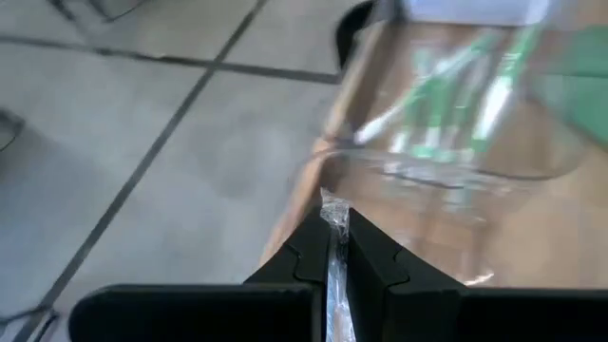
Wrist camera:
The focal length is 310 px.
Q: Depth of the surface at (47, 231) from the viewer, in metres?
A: 1.604 m
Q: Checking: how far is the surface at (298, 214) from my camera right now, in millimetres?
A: 299 mm
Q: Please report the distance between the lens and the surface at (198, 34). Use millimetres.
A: 2195 mm
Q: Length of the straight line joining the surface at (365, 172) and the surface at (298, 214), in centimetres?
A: 8.4 cm
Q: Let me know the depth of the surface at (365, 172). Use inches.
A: 12.7 in
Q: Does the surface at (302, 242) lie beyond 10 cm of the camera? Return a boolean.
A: false
